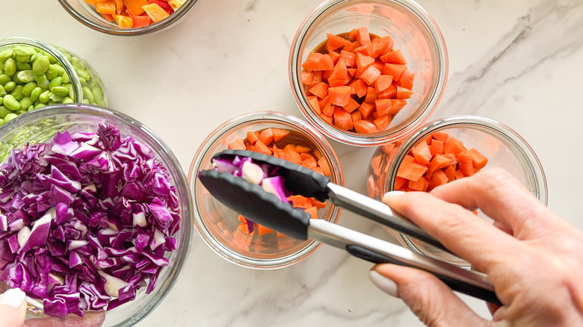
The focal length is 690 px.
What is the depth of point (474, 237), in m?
0.351
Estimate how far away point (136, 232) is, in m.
0.418
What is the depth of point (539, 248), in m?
0.354
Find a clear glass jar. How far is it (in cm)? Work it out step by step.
Position in the image: (470, 136)
Edges: (367, 185), (531, 149)
Apparent size = √((531 − 367)² + (185 − 149)²) = 168 px
True size ≈ 11.8 cm
Depth = focal length × true size / apparent size = 690 × 11.8 / 168 = 48.5 cm
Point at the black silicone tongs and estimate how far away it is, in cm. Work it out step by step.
Position in the image: (333, 232)
Edges: (201, 172), (499, 301)
Apparent size = √((499 − 201)² + (301 − 172)²) = 325 px
True size ≈ 17.4 cm
Depth = focal length × true size / apparent size = 690 × 17.4 / 325 = 36.9 cm
